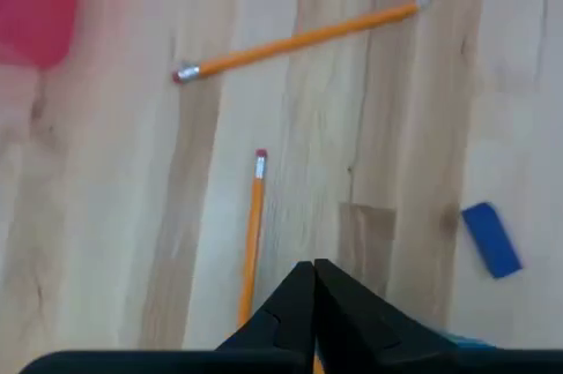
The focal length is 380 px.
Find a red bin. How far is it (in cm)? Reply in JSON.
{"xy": [1, 30], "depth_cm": 20.6}
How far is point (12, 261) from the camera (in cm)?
25.2
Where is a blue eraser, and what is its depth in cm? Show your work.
Location: (482, 219)
Opposite edges: (474, 206), (508, 274)
Size in the image = √((508 − 474)² + (274 − 206)²) = 76 px
Physical size ≈ 5.0 cm
Depth = focal length × physical size / size in the image = 380 × 5.0 / 76 = 25.0 cm
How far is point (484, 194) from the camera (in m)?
0.256
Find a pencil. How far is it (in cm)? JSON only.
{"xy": [194, 70], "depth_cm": 25.8}
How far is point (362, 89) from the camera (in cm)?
26.2
